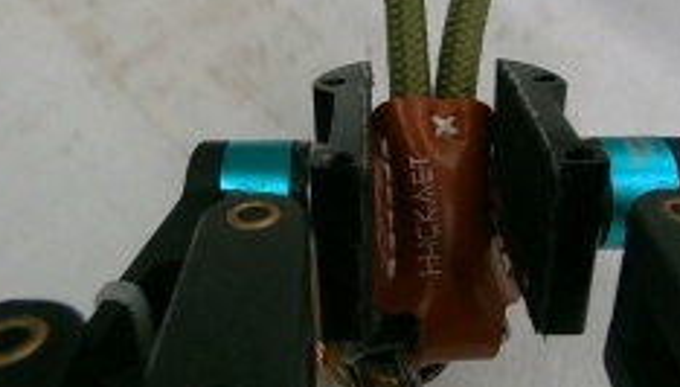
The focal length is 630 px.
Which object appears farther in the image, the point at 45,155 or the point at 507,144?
the point at 45,155

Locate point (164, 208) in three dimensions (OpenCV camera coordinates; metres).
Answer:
(-0.041, 0.003, 0.153)

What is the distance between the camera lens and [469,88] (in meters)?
0.105

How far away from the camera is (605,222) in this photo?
0.084 meters

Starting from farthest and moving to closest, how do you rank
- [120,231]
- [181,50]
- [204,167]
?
1. [181,50]
2. [120,231]
3. [204,167]

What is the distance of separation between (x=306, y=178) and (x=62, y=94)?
0.113m

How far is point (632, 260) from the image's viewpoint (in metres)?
0.075

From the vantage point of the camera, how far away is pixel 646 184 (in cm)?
8.3

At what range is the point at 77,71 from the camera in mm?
176

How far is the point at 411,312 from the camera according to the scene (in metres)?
0.100

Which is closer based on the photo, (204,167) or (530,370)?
(204,167)

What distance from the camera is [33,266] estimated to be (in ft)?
0.490

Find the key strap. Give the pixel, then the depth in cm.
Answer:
(434, 225), 9.9 cm

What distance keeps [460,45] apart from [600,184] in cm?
3.8

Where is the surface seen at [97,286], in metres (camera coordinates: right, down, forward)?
(-0.054, 0.020, 0.146)

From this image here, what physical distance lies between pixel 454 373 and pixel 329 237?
60 mm

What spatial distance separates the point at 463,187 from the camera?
100 mm

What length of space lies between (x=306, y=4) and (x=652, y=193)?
12.9 cm
